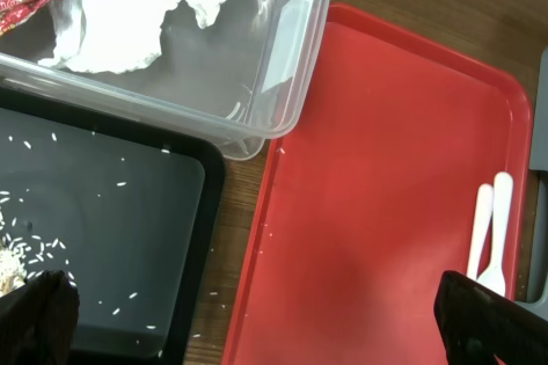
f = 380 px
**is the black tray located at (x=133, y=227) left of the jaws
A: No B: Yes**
B

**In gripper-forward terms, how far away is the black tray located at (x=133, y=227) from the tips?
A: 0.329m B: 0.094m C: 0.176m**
C

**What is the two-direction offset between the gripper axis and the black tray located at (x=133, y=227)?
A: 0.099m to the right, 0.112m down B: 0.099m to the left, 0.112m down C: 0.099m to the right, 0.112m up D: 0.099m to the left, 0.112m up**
B

